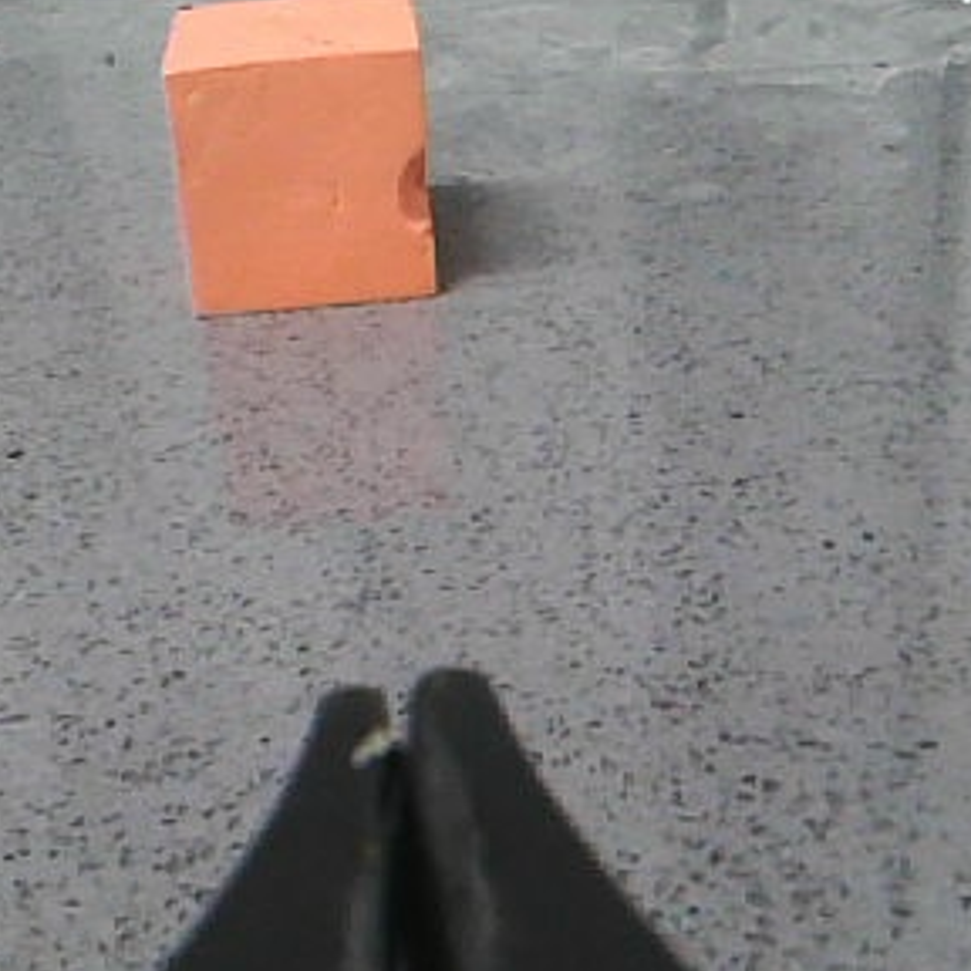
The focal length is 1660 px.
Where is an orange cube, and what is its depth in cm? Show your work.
Location: (298, 119)
Opposite edges: (181, 161), (426, 139)
Size in the image = √((426 - 181)² + (161 - 139)²) = 246 px
Physical size ≈ 5.7 cm
Depth = focal length · physical size / size in the image = 1660 · 5.7 / 246 = 38.5 cm
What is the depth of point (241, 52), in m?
0.383
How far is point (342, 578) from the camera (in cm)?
29.5
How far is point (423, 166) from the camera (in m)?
0.388
